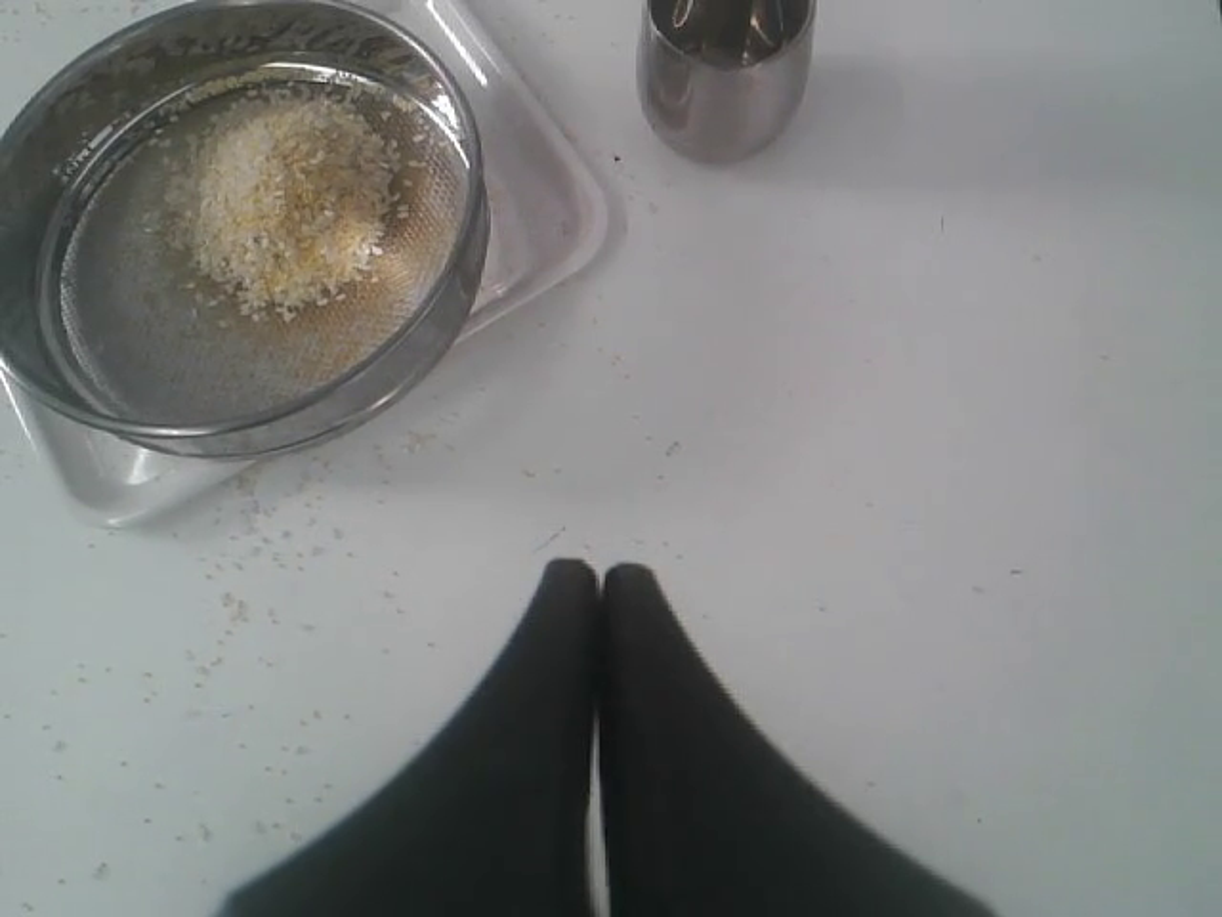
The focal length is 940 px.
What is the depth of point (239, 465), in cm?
41.1
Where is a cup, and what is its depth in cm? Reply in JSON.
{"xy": [724, 75], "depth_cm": 38.9}
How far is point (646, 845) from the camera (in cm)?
6.5
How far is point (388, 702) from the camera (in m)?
0.377
